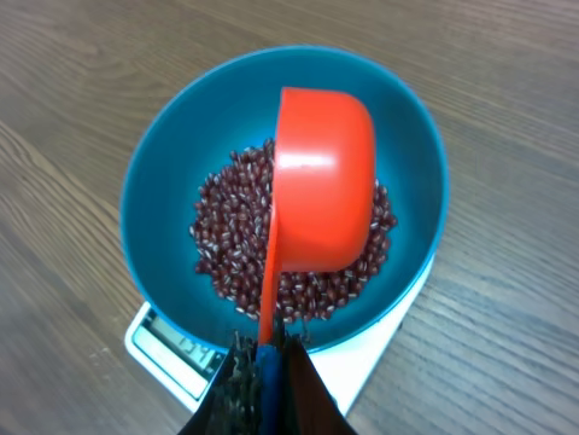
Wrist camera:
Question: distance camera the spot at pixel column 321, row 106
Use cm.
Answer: 11.7 centimetres.

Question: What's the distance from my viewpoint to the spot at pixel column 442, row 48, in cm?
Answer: I'd estimate 32.5 centimetres.

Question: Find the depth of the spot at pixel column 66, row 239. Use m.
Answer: 0.333 metres or so.

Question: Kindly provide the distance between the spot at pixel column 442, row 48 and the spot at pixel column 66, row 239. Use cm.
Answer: The distance is about 35.7 centimetres.

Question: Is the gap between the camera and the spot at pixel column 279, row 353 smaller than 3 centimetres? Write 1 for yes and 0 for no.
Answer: 0

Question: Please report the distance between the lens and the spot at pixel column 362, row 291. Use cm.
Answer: The camera is 22.4 centimetres from the spot at pixel column 362, row 291.

